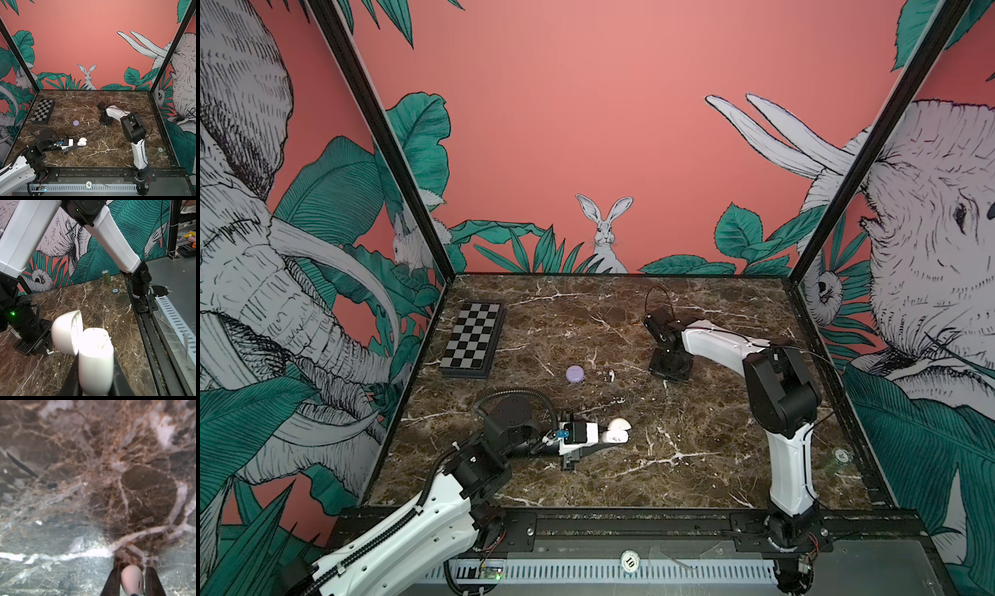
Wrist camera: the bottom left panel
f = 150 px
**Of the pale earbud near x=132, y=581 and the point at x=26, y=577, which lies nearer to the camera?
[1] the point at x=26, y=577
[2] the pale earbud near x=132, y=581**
2

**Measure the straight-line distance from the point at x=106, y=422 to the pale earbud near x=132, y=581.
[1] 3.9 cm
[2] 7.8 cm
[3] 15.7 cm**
2

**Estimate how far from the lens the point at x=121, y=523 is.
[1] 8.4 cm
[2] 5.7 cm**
1

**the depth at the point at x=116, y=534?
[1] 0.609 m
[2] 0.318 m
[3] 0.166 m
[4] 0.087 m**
4

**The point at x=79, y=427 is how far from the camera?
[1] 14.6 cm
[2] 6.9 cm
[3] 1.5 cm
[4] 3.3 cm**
2

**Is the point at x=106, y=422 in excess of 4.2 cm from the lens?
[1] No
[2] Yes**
2

